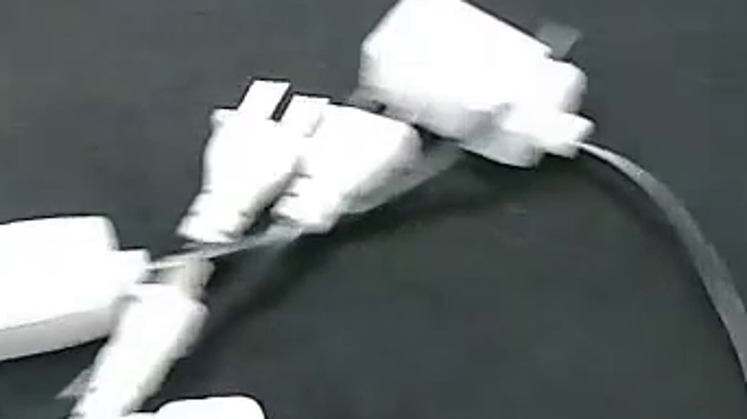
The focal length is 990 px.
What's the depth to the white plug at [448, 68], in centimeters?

Roughly 27 cm.

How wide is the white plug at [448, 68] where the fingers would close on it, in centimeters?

About 3 cm across.

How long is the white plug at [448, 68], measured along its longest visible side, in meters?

Roughly 0.07 m at its longest.

